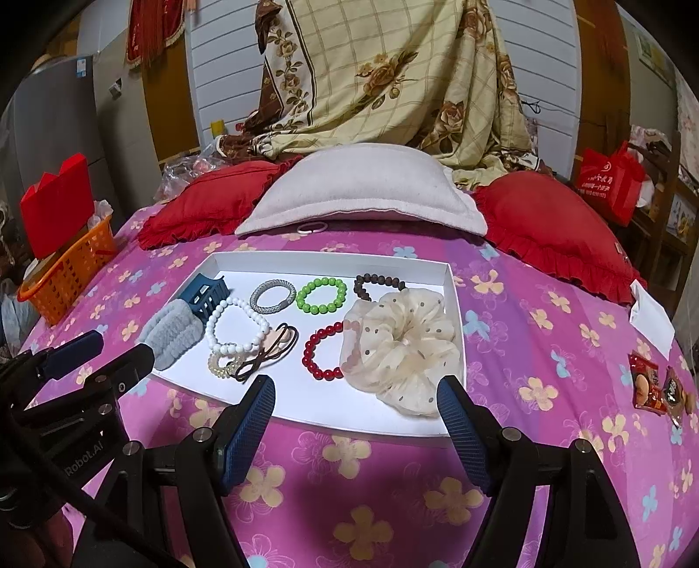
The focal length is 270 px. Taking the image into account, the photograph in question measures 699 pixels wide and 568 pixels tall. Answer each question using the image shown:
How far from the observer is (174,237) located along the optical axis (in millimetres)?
472

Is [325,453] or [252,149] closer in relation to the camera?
[325,453]

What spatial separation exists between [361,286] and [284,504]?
0.812 feet

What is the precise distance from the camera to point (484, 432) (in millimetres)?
75

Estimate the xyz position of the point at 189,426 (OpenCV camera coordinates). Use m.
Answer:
(-0.153, 0.109, 0.204)

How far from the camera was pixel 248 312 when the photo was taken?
303 millimetres

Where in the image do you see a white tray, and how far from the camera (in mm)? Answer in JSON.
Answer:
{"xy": [452, 307], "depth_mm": 266}

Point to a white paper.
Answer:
[652, 316]

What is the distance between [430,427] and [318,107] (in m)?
1.01

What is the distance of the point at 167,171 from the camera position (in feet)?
2.20

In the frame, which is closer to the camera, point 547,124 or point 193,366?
point 193,366

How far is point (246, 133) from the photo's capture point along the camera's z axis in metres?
0.84

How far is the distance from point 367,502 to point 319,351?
14.8cm

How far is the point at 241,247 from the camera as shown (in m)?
0.42

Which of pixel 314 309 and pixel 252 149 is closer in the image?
pixel 314 309

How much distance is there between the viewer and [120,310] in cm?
33.6

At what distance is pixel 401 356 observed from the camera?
0.713 ft

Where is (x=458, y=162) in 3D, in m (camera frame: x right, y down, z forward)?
(0.375, -0.525, 0.797)

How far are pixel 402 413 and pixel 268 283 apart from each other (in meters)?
0.23
